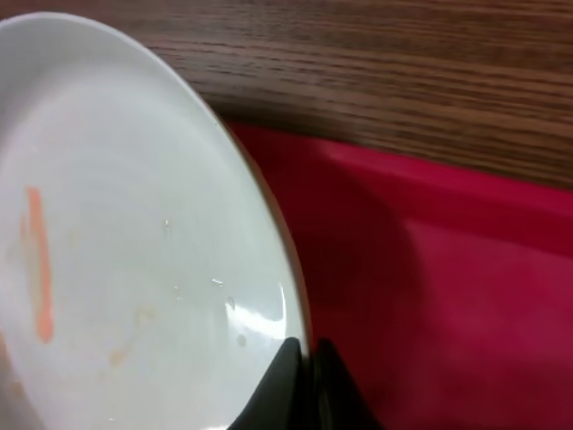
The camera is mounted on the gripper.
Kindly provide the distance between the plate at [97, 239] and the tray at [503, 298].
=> The direct distance between the plate at [97, 239] and the tray at [503, 298] works out to 130 mm.
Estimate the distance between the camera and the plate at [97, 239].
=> The depth of the plate at [97, 239] is 138 mm.
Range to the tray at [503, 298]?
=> The camera sees the tray at [503, 298] at a depth of 99 mm.
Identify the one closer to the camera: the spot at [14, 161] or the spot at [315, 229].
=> Between the spot at [14, 161] and the spot at [315, 229], the one more in the foreground is the spot at [315, 229].
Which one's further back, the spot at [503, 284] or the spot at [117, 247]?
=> Of the spot at [503, 284] and the spot at [117, 247], the one farther from the camera is the spot at [117, 247].
